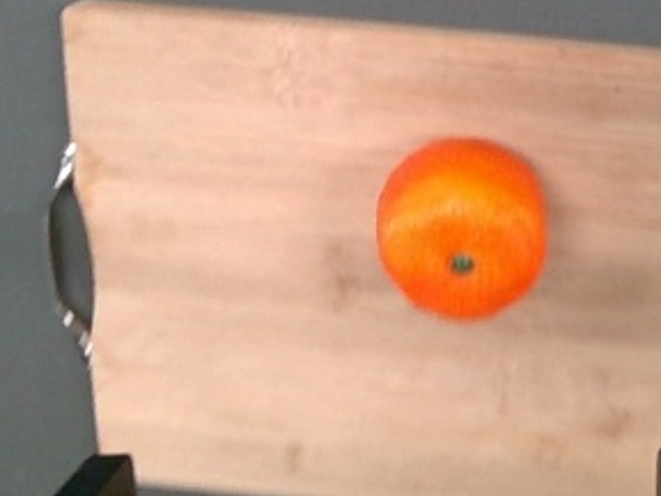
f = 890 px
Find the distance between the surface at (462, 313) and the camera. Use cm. 33.8 centimetres
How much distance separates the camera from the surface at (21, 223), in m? 0.432 metres
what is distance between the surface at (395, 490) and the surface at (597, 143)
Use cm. 20.4 centimetres
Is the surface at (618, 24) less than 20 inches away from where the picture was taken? yes
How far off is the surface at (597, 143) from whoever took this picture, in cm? 35.4 centimetres
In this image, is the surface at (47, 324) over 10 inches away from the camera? yes
